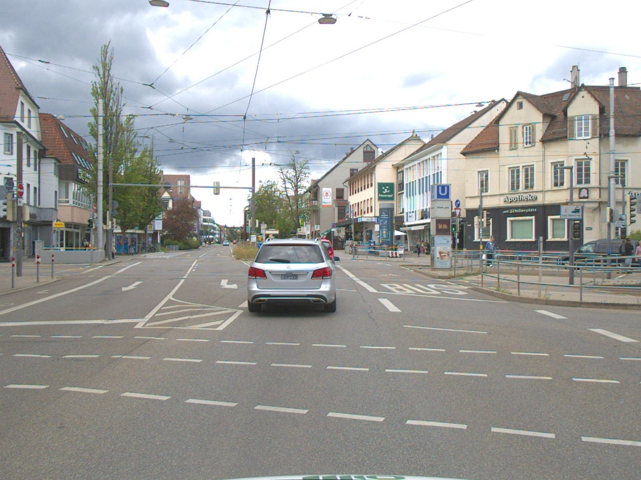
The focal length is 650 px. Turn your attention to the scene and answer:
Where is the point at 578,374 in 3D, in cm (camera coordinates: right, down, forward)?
(299, 148, 751)

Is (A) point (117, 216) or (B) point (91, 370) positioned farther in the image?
(A) point (117, 216)

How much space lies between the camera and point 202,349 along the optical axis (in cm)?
892

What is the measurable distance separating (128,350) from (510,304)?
994cm

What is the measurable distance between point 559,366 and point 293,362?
326 centimetres

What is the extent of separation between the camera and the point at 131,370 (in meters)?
7.38

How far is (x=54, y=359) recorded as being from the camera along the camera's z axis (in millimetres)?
8220

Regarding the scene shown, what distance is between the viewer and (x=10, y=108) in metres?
46.4

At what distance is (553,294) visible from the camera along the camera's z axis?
1793cm

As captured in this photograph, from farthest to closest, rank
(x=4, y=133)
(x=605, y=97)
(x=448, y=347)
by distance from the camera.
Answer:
(x=605, y=97) → (x=4, y=133) → (x=448, y=347)

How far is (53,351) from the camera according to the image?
8822mm

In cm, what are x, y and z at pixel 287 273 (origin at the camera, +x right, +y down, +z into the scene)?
(-63, 60, 1228)

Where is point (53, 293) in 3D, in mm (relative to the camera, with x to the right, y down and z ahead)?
(-7901, 1515, 19172)

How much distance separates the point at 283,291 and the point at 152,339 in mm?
3058

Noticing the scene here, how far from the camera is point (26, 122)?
51.0 m

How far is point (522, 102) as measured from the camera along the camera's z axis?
1995 inches

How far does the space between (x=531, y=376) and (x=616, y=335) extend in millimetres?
4192

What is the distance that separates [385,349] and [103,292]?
12933mm

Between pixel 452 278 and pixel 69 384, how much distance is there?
20.4 meters

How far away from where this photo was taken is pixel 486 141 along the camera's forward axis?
54.0 meters

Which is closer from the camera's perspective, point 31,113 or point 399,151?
point 31,113

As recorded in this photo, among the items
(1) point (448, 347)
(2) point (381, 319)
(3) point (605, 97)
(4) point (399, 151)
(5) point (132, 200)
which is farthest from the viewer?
(4) point (399, 151)

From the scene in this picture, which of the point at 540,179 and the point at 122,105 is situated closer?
the point at 540,179
